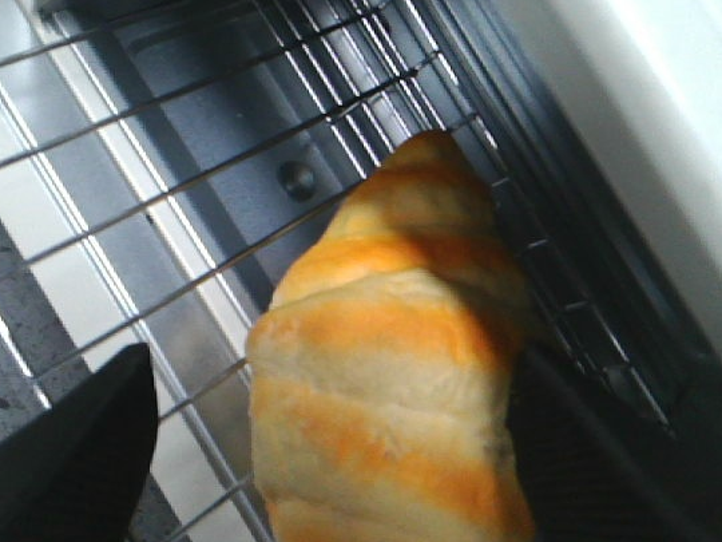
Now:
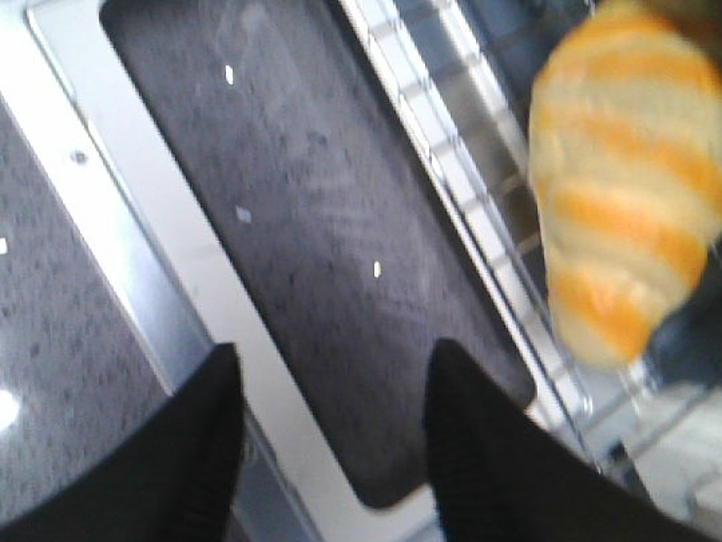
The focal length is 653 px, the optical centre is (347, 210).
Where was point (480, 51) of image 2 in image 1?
[217, 271]
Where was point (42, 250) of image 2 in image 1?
out of view
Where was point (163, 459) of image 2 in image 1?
on the gripper
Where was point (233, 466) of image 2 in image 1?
on the gripper
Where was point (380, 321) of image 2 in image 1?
out of view
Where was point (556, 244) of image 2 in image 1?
out of view
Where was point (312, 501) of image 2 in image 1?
out of view
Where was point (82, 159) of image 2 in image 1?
out of view
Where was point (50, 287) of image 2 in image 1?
out of view
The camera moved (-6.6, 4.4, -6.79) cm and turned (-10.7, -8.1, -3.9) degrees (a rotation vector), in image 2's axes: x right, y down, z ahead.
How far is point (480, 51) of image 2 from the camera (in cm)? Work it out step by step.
Same point in image 1: (217, 271)
Lens distortion: small
With the camera's turn undone = (217, 271) rotated by (10.7, 8.1, 3.9) degrees = (311, 143)
Shift in x = 311 - 480 = -169 px
Pixels from centre = 311 - 347 = -36 px
Depth = (focal length * move right - pixels from centre * move ahead) / shift = (653 * (-6.6) - (-36) * (-6.79)) / (-169) = (-4309.8 - 244.44) / (-169) = -4554.24 / (-169) = 26.9 cm
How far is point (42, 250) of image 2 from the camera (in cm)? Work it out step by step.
Same point in image 1: out of view, so can't triangulate
Depth ~ 24.1 cm
